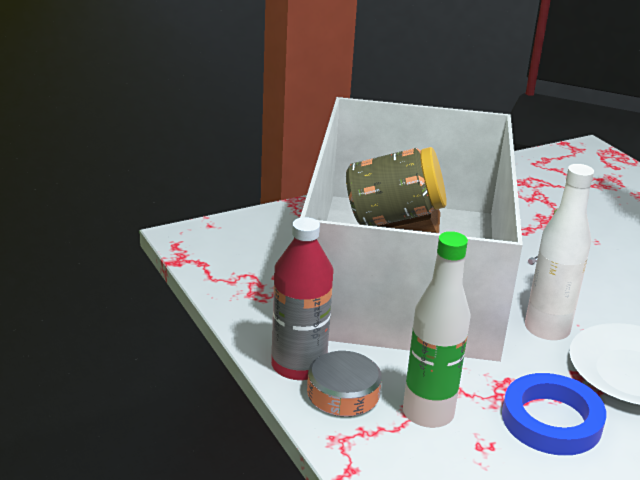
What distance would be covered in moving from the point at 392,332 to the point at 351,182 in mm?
193

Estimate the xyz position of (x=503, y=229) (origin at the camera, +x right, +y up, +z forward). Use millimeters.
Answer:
(247, 14, 1311)

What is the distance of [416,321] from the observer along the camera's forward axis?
1049 mm

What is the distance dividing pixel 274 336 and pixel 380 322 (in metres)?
0.140

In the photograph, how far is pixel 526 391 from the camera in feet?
3.711

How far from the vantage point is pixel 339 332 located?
1220 millimetres

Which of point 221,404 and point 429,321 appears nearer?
point 429,321

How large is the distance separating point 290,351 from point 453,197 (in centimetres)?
49.6

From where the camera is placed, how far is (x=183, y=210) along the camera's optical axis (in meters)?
3.402

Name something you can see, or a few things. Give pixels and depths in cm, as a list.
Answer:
- can (344,383): 110.3 cm

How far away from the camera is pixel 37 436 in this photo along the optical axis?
2.403 metres

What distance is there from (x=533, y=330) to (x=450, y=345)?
259mm

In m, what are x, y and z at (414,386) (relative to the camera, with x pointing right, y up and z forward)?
(0.105, -0.163, 1.083)

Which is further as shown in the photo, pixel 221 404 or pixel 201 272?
pixel 221 404

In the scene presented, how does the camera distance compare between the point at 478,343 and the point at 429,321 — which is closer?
the point at 429,321

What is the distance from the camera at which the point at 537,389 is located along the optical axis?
1.143 meters

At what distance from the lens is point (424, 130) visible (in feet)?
4.831

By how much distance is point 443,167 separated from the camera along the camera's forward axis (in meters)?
1.499
